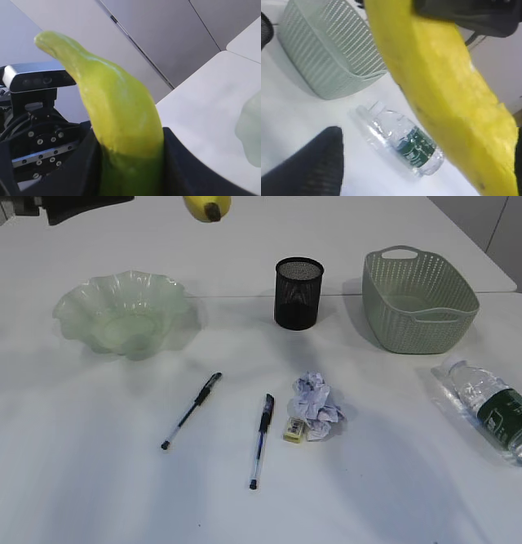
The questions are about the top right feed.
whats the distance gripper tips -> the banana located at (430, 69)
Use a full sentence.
The gap between the jaw tips and the banana located at (430, 69) is about 0.072 m.
